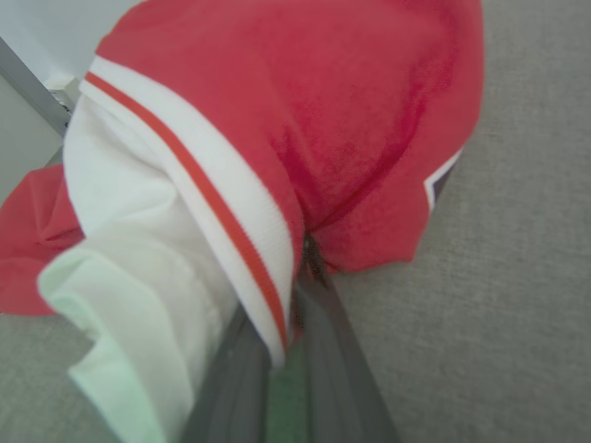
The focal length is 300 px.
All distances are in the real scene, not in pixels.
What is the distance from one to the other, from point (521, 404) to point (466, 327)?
0.82 inches

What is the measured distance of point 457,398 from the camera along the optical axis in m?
0.072

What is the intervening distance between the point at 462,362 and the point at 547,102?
0.116 metres

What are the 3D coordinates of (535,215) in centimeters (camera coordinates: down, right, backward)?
(-0.2, 7.7, -9.6)

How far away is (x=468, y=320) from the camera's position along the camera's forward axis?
0.081m

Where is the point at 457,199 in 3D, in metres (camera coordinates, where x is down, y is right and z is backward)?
(-0.008, 0.055, -0.103)

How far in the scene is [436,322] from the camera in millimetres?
82

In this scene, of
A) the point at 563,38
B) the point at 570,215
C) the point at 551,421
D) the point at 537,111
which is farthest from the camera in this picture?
the point at 563,38

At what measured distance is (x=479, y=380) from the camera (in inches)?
2.90

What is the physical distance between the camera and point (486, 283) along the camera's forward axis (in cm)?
8.6

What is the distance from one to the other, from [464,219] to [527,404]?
54mm

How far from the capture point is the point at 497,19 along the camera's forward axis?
173mm

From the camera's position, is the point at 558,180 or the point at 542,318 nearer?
the point at 542,318

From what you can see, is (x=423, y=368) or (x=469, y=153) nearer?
(x=423, y=368)

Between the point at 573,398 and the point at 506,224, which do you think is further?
the point at 506,224

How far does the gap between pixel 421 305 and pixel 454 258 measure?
0.019 metres

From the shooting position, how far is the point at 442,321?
0.270ft

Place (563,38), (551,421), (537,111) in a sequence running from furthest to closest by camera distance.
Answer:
(563,38)
(537,111)
(551,421)

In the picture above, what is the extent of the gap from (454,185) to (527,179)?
0.025 metres

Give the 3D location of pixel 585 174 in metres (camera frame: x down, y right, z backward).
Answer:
(-0.016, 0.099, -0.102)

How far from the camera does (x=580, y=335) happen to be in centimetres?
7.6

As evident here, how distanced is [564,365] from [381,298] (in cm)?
4.7

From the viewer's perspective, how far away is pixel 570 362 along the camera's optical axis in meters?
0.073
